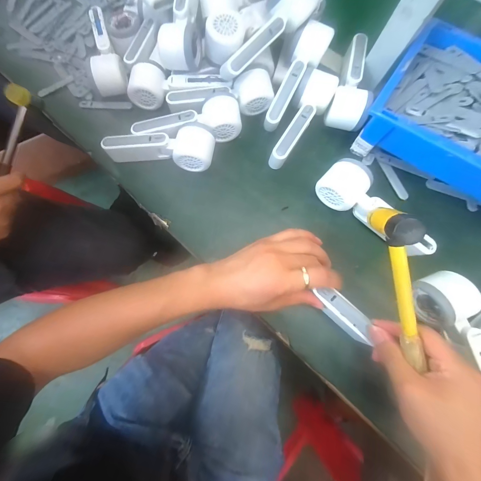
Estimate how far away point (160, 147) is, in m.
0.36
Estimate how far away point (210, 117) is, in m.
0.37
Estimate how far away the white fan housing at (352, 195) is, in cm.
34.8
